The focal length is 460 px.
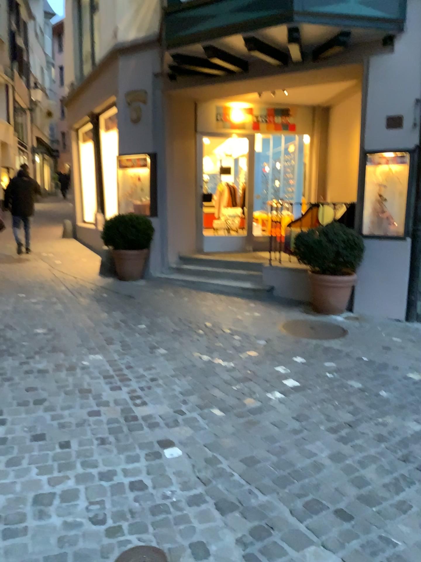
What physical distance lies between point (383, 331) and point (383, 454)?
247 centimetres

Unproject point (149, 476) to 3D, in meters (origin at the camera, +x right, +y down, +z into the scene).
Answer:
(-0.29, 0.95, 2.19)

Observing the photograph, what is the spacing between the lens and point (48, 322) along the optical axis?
15.2 feet

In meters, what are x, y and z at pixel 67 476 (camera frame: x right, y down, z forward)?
(-0.66, 0.94, 2.17)

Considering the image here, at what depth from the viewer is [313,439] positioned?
8.54ft

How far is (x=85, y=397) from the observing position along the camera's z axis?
302 centimetres

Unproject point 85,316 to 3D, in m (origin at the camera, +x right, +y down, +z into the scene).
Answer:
(-1.31, 0.44, 4.90)

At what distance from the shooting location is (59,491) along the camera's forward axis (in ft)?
6.74

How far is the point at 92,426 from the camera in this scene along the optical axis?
2658 millimetres

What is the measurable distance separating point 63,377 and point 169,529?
1.72 metres

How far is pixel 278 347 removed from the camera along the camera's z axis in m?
4.18

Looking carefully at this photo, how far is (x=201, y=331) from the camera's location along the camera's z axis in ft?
14.8

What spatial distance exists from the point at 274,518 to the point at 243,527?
142 mm

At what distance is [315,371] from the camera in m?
3.64

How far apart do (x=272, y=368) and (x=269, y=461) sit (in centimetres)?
131

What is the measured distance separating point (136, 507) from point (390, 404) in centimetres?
189

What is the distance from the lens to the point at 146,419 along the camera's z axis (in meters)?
2.77
